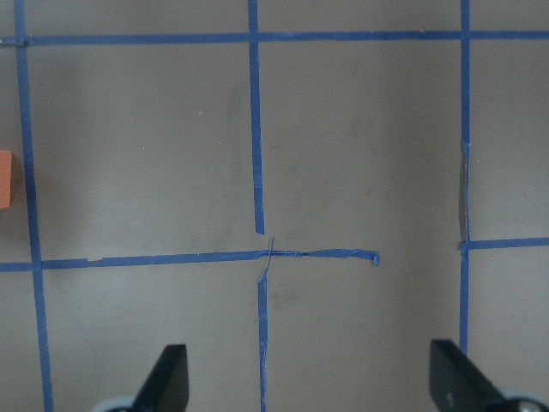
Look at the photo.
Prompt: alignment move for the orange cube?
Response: Left 30 centimeters, up 9 centimeters.

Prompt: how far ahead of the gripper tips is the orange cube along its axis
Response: 26 centimeters.

